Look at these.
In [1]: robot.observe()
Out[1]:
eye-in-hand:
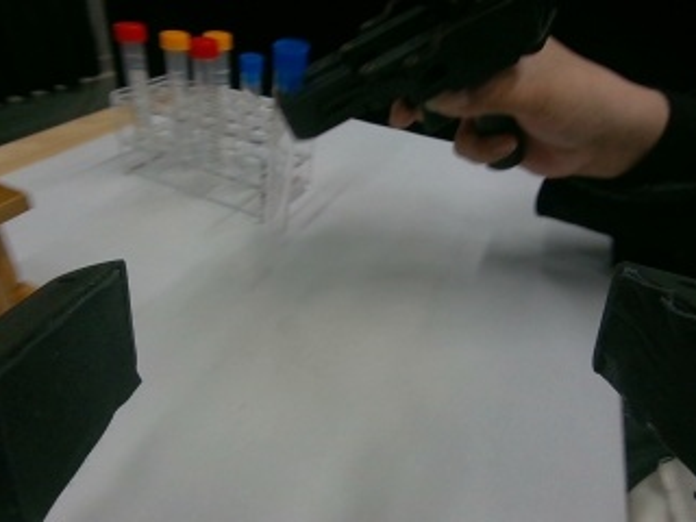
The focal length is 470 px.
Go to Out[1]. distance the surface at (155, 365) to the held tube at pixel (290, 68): 6.8 inches
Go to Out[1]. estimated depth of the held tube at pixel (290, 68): 8.8 inches
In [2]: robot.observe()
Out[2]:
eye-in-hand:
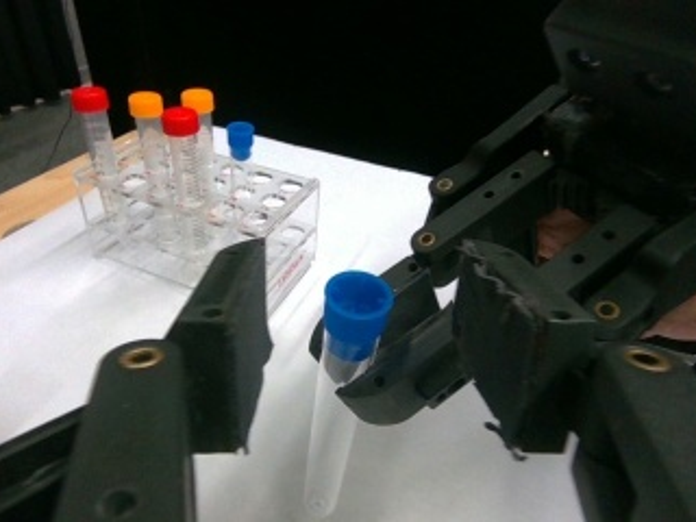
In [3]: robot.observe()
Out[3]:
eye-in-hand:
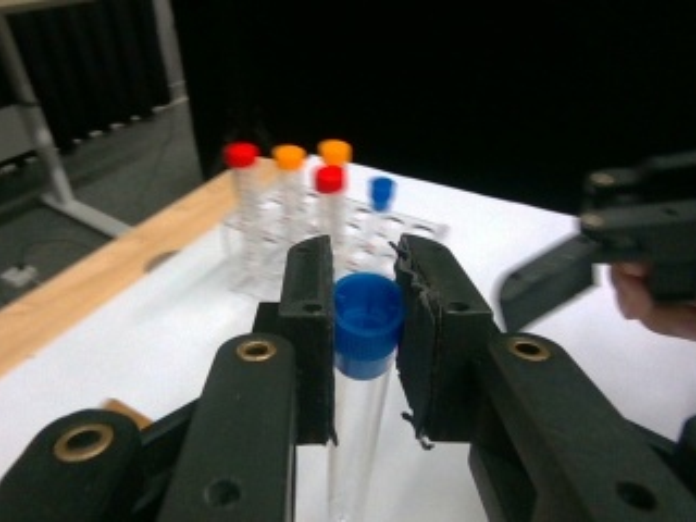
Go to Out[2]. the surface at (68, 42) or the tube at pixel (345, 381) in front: the tube at pixel (345, 381)
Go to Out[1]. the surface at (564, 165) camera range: 11.4 inches
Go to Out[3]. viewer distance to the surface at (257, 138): 59.7 inches
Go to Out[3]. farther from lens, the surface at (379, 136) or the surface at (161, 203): the surface at (161, 203)
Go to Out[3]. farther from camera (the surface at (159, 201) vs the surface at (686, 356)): the surface at (159, 201)
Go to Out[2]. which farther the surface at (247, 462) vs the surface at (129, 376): the surface at (247, 462)
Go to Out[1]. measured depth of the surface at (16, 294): 9.8 inches
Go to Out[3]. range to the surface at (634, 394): 12.7 inches
